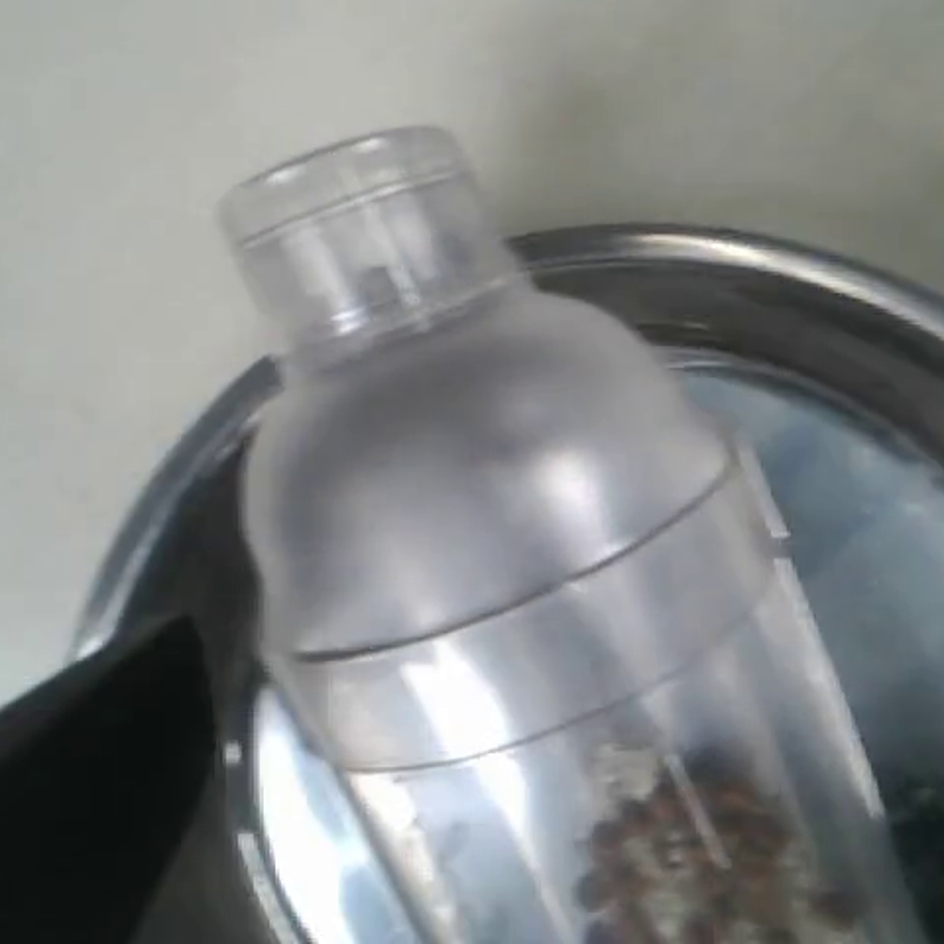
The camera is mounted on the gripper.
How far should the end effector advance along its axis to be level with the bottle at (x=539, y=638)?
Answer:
0.011 m
